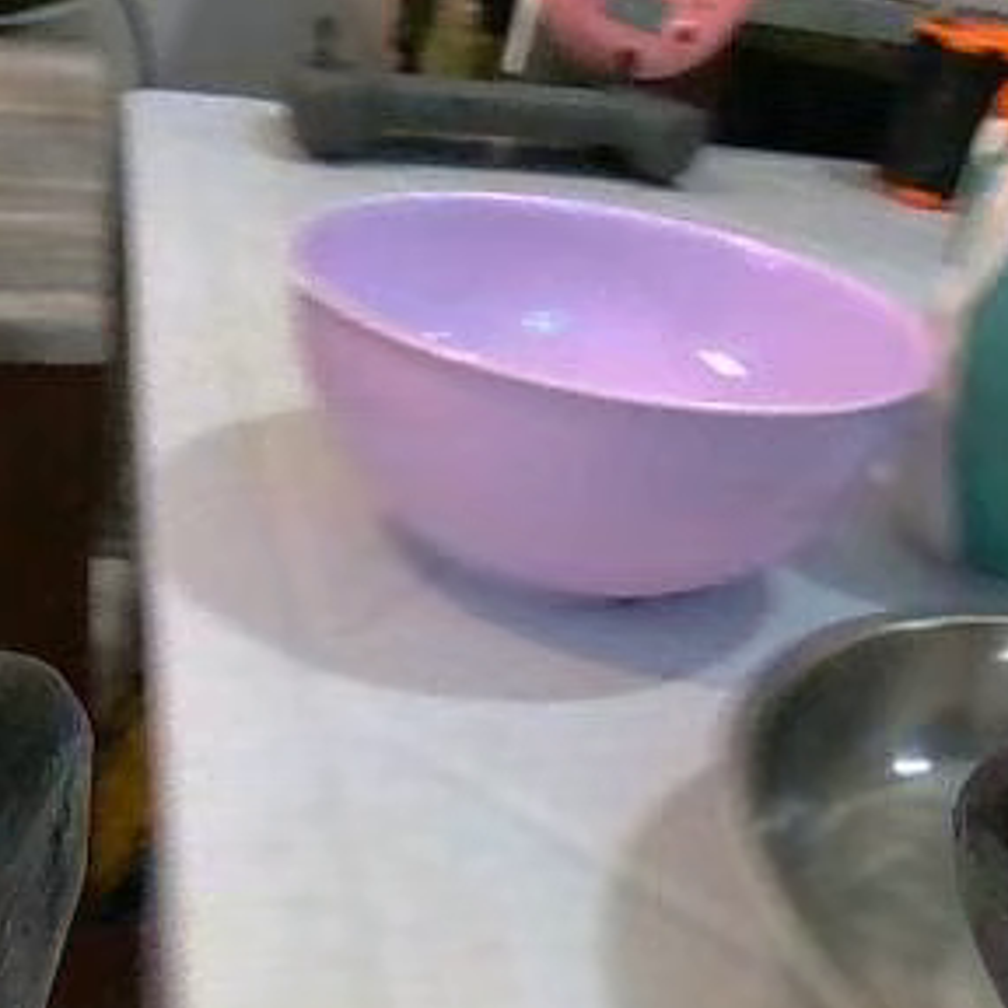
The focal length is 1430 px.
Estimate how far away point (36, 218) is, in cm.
49.1
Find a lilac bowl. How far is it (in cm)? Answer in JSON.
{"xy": [614, 404], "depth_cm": 25.1}
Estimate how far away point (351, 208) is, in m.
0.331
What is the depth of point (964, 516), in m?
0.340
